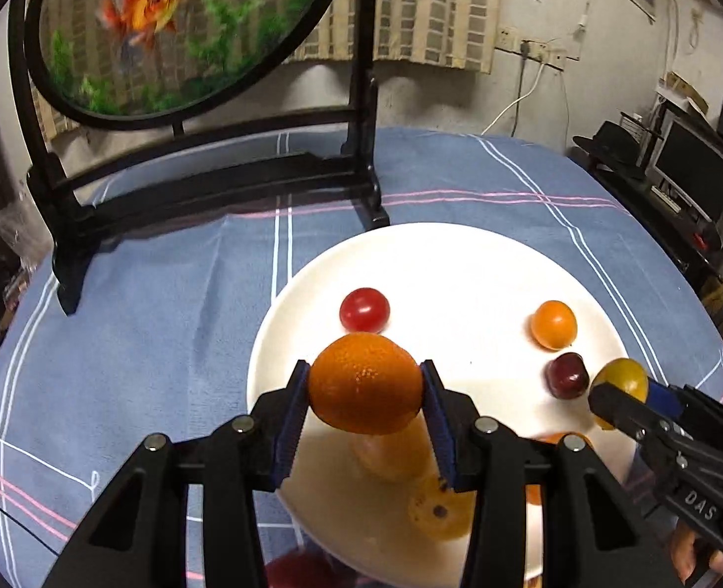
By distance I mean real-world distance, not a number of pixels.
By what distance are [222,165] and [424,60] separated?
626 mm

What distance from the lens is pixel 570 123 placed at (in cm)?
86.6

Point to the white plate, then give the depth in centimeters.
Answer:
(413, 241), 23.6 centimeters

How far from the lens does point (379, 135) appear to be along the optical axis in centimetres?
41.8

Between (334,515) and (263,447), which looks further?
(334,515)

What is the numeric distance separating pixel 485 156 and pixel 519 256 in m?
0.233

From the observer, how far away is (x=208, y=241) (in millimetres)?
265

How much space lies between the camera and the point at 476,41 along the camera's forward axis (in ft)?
1.857

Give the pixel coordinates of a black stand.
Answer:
(180, 38)

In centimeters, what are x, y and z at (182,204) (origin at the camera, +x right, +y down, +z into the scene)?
(-17.7, -8.8, 25.4)

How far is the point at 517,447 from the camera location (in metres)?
0.066

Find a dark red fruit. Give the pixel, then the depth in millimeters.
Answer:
[567,374], 160 millimeters

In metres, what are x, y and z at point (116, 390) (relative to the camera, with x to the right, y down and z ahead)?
(-0.177, 0.071, 0.160)

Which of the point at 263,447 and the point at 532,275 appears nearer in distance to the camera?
the point at 263,447

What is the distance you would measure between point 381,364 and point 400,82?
3.045 ft

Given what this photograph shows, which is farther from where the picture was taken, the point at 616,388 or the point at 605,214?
the point at 605,214

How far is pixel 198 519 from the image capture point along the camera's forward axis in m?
0.119

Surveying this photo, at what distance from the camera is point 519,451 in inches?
2.54

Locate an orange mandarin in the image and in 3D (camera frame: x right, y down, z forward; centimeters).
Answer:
(363,370), at (0.1, 2.6, 10.0)

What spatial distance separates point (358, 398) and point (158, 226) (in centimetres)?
31.7

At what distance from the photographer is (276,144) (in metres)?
0.393
